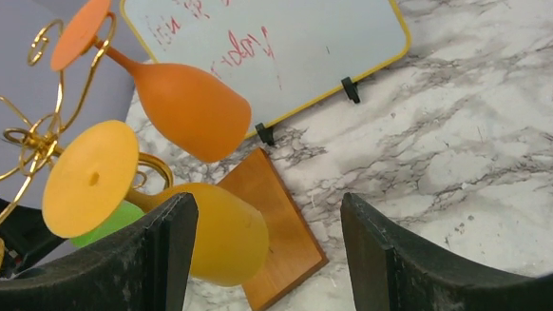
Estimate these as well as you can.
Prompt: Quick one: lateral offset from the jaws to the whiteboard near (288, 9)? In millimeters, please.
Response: The left/right gap between the gripper fingers and the whiteboard near (288, 9) measures 17mm to the right.

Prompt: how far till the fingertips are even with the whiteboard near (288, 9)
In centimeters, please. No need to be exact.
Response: Counting only the direction the gripper points, the whiteboard near (288, 9) is ahead of the jaw tips by 39cm.

